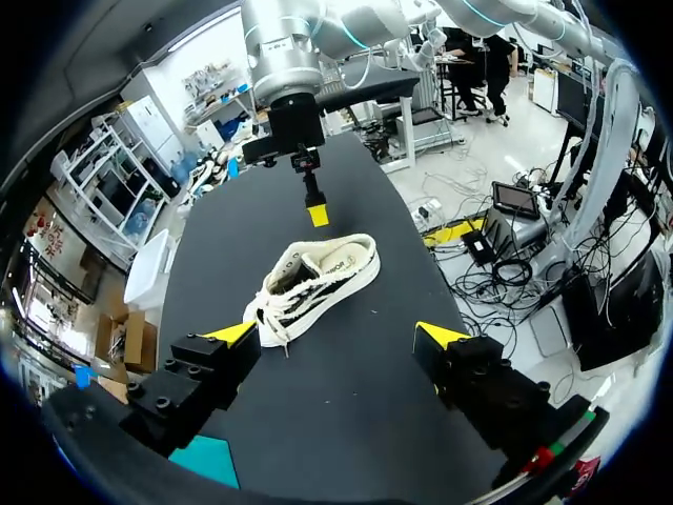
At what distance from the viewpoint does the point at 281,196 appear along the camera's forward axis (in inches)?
22.98

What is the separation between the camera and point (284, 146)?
25.9 cm

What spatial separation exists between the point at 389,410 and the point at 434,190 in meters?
1.474

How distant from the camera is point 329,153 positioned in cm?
64.2

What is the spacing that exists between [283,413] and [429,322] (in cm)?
27.6

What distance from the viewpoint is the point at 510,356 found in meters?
0.687

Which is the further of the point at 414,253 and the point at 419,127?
the point at 419,127

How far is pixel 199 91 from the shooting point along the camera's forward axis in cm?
302.8

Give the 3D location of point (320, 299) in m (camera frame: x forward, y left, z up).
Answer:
(0.324, 0.027, -0.077)

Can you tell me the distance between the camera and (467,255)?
40.37 inches

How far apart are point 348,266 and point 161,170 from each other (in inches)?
163.76

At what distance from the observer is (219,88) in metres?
3.189

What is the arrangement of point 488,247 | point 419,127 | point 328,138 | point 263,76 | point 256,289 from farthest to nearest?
point 419,127, point 488,247, point 328,138, point 256,289, point 263,76

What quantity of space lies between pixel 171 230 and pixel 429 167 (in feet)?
9.667

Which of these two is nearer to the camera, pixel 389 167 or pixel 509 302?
pixel 509 302

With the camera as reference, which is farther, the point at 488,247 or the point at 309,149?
the point at 488,247

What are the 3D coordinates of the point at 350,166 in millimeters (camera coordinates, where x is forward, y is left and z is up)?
(571, -32, 216)

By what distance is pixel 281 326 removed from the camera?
0.316 meters

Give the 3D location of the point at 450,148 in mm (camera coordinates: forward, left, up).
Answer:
(1643, -985, 865)

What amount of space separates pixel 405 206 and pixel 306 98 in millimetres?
290

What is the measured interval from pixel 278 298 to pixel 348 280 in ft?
0.362

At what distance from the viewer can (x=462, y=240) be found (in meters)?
1.065

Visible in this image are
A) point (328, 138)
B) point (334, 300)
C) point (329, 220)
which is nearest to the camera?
point (334, 300)
